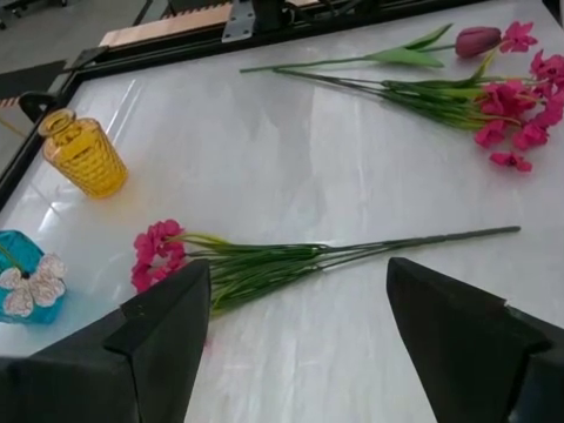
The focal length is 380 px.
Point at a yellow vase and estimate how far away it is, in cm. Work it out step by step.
Position in the image: (80, 153)
Edges: (63, 173), (104, 132)
Size in pixels = √((104 - 63)² + (173 - 132)²) = 58 px
True size ≈ 6.7 cm
Depth = focal length · true size / size in pixels = 380 · 6.7 / 58 = 43.9 cm
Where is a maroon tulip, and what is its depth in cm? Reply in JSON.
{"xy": [477, 40], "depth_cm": 43.4}
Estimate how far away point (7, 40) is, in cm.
351.8
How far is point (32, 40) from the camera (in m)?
3.354
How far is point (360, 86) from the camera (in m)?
0.481
